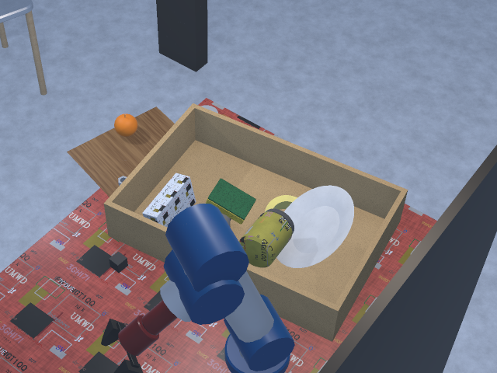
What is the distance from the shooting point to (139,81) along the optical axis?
3796mm

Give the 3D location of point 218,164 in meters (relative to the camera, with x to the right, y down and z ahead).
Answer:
(-0.078, -0.058, 2.275)

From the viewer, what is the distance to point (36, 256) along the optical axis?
205.9cm

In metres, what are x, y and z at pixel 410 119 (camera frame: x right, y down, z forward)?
(0.688, -0.285, 3.686)

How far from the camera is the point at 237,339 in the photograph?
1.80 m

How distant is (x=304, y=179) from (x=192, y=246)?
0.79 metres

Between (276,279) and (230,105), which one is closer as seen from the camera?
(276,279)

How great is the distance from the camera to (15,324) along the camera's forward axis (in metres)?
1.93

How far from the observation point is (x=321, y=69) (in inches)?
153.04

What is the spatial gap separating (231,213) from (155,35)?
2112 mm

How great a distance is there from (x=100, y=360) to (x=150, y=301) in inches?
7.18

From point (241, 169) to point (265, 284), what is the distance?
0.45 m

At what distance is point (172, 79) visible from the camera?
3.81 meters

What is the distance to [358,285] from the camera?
6.404ft

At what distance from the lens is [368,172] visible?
11.388 feet

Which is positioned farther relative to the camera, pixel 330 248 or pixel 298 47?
pixel 298 47

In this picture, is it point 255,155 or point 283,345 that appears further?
point 255,155
